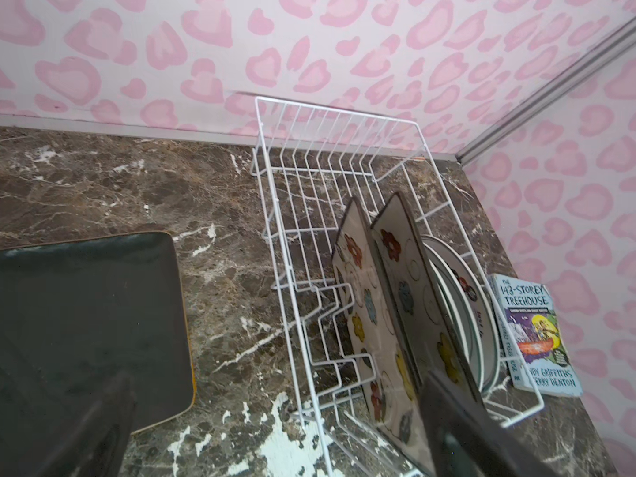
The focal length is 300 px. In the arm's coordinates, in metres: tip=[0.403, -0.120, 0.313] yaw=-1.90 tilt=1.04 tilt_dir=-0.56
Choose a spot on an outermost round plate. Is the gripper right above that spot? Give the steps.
Outermost round plate: at (464, 316)
Where the gripper would land: (175, 402)
Offset right in the picture ≈ 0.265 m
Offset up in the picture ≈ 0.069 m
Picture right, in the arm's axes = (cos(yaw), sin(yaw)) = (cos(-1.90), sin(-1.90)) = (-0.323, -0.946)
Picture up, in the arm's axes = (-sin(yaw), cos(yaw)) = (0.946, -0.323)
Move = offset right * picture right + offset up * picture up = 0.265 * (-0.323, -0.946) + 0.069 * (0.946, -0.323) = (-0.020, -0.273) m
Goal = tip + move = (0.403, -0.120) + (-0.020, -0.273) = (0.383, -0.393) m
Distance to move = sqrt((-0.020)^2 + (-0.273)^2) = 0.274 m
Lined up (within 0.02 m)? 0.274 >= 0.02, so no
